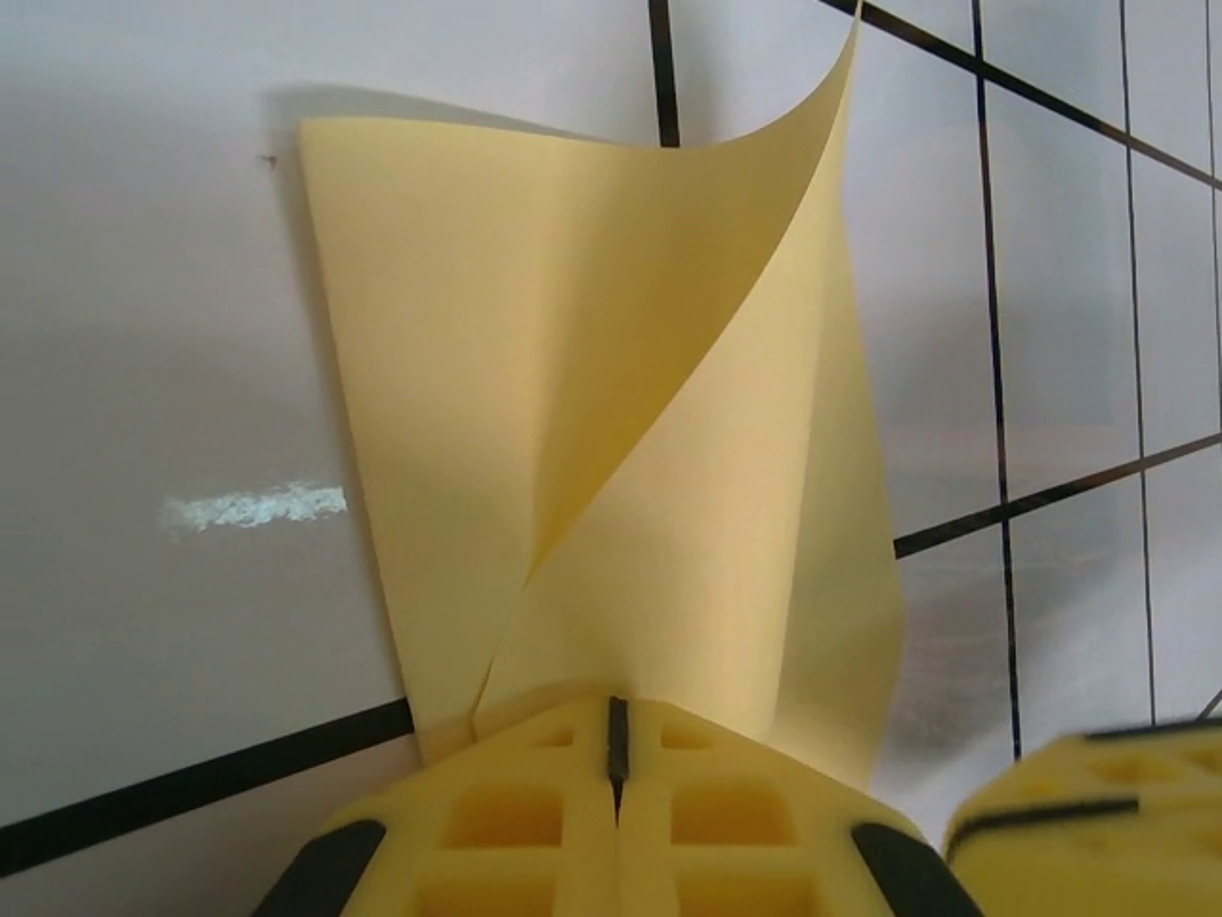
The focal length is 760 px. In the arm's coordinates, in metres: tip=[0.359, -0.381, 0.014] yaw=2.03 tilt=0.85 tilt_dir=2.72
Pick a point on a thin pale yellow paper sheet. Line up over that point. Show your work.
Thin pale yellow paper sheet: pixel (600, 339)
Going straight down, the gripper lands at: (595, 729)
Error right in the picture: about -0.001 m
Error up in the picture: about 0.050 m
Picture right, in the arm's axes = (cos(yaw), sin(yaw)) = (cos(2.03), sin(2.03)) = (-0.443, 0.896)
Picture up, in the arm's axes = (-sin(yaw), cos(yaw)) = (-0.896, -0.443)
Move = error right * picture right + error up * picture up = -0.001 * (-0.443, 0.896) + 0.050 * (-0.896, -0.443) = (-0.044, -0.023) m
New position = tip + move = (0.359, -0.381) + (-0.044, -0.023) = (0.315, -0.404) m
Length of the move = sqrt((-0.044)^2 + (-0.023)^2) = 0.050 m
Already lined up (within 0.02 m)? 0.050 >= 0.02, so no
